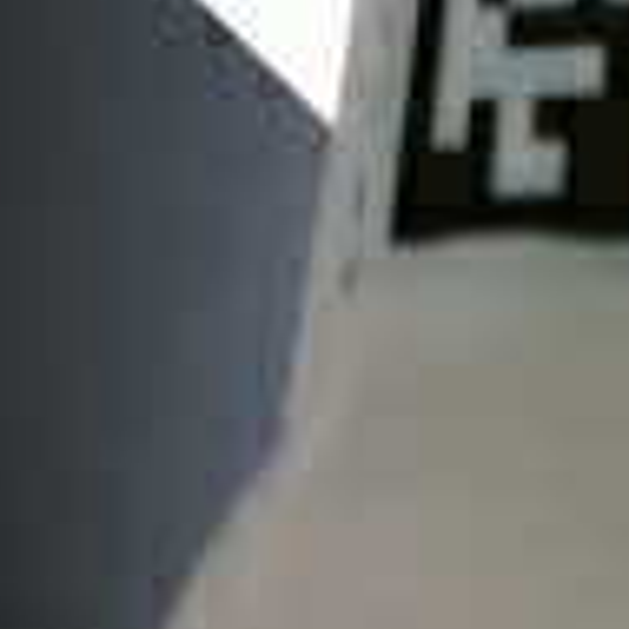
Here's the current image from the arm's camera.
depth to the spot at pixel <268, 288>	272mm.
the spot at pixel <109, 162> depth (from camera)	264mm.
est. distance the spot at pixel <215, 433> to the spot at pixel <307, 89>	105mm.
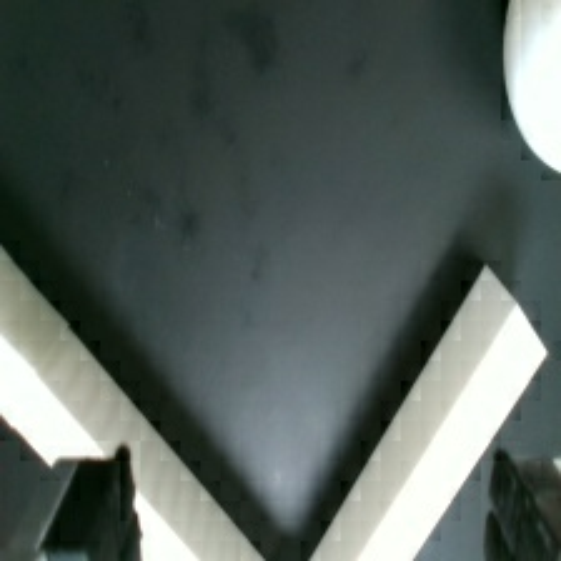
depth to the bulb @ <542, 86>	140mm.
the spot at pixel <544, 186> depth (from camera)	192mm.
est. distance the spot at pixel <346, 379> to the bulb @ <542, 86>	115mm.
